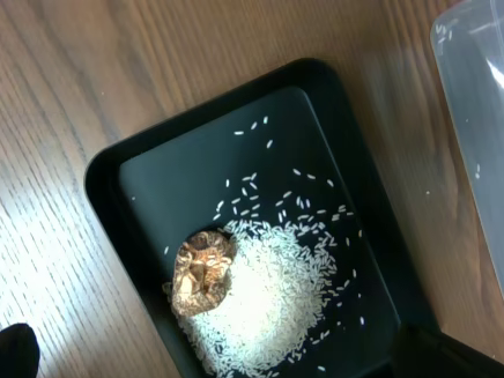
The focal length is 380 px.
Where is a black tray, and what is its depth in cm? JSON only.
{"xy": [157, 175], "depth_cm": 28.4}
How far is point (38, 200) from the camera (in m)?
0.280
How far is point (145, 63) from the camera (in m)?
0.277
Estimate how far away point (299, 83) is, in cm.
28.3
